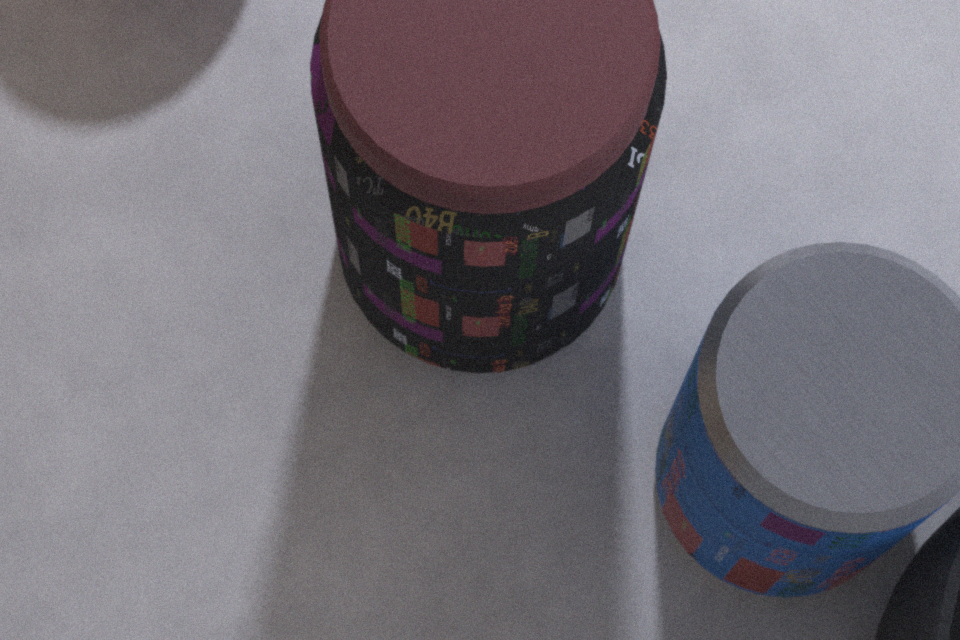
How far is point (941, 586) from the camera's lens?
477 millimetres

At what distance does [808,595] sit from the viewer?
564 millimetres

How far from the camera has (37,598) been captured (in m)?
0.560

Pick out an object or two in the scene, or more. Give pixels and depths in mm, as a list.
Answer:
- jar (485, 165): 443 mm

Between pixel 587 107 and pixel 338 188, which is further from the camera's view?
pixel 338 188

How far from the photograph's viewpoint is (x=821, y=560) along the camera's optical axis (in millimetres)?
499

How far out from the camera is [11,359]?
581mm

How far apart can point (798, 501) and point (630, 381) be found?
128 mm

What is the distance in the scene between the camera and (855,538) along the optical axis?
0.469 meters

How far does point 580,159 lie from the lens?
0.443m

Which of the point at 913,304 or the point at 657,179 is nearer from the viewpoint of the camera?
the point at 913,304

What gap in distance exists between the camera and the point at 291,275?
0.590 m

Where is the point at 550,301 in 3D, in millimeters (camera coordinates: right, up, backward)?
(19, 5, -520)

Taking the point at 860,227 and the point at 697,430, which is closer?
the point at 697,430

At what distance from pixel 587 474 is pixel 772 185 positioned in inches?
4.32

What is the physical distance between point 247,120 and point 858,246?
0.213 metres

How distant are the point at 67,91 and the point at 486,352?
0.537 ft

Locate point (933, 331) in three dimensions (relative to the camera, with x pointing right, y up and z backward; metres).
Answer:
(0.111, -0.003, -0.473)
